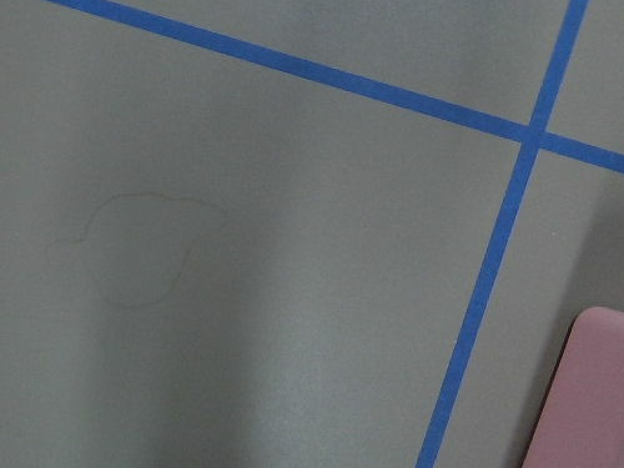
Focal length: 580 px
Could you work out the distance between the surface at (537, 241) and the surface at (623, 399)?
(1) 49.3 centimeters (2) 9.9 centimeters (3) 28.9 centimeters (4) 17.0 centimeters
(2) 9.9 centimeters
distance from camera to the surface at (156, 397)?
(1) 56.8 centimeters (2) 11.9 centimeters (3) 33.8 centimeters (4) 20.1 centimeters
(3) 33.8 centimeters
Which is closer: the surface at (623, 399), the surface at (537, 241)?
(1) the surface at (537, 241) (2) the surface at (623, 399)
(2) the surface at (623, 399)
